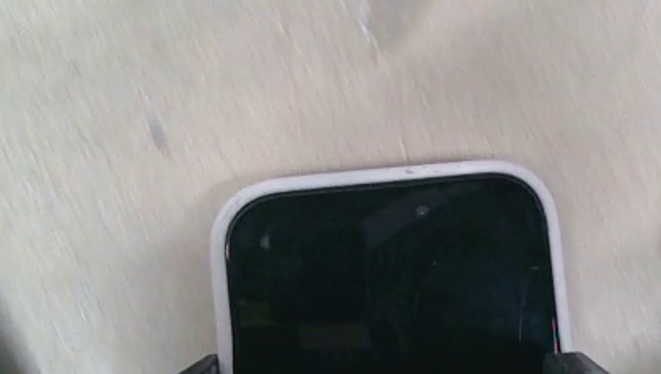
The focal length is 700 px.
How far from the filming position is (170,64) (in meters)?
0.16

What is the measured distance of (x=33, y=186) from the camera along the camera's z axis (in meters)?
0.16

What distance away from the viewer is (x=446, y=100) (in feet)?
0.54

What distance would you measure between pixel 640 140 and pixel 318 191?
8.1cm

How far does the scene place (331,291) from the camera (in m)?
0.15

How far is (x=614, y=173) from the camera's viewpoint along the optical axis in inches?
6.50

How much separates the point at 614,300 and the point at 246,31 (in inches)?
4.20

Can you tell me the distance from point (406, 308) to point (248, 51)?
0.07 meters

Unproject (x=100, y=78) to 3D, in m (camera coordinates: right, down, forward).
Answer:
(-0.049, -0.023, 0.162)

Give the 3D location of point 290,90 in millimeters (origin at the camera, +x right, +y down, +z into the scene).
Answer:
(-8, -22, 164)

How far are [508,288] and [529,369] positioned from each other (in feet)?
0.06

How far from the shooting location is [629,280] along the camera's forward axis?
16.2 cm

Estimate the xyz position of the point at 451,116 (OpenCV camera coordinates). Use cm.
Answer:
(2.9, -1.7, 16.5)

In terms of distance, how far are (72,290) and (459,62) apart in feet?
0.33

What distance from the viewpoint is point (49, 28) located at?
16.3cm

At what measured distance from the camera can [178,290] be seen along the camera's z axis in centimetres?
15.7

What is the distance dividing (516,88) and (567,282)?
0.05 metres

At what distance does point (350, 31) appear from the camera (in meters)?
0.17
